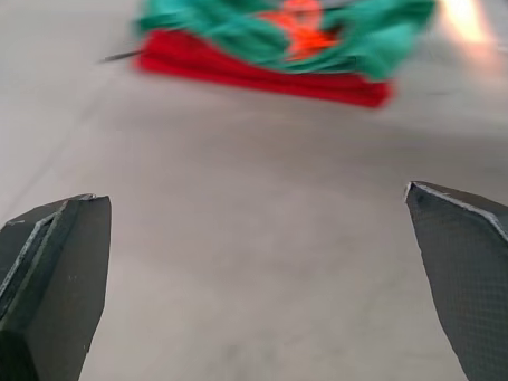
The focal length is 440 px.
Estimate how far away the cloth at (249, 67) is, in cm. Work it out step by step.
Actual span ~ 22.0 cm
Edge pixels: (143, 47), (390, 94)
Span in pixels = sqrt((390 - 143)**2 + (94 - 47)**2) = 251 px
Distance from the camera = focal length * actual span / span in pixels = 440 * 22.0 / 251 = 38.6 cm
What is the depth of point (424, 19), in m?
0.390
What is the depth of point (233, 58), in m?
0.386
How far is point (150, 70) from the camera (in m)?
0.390
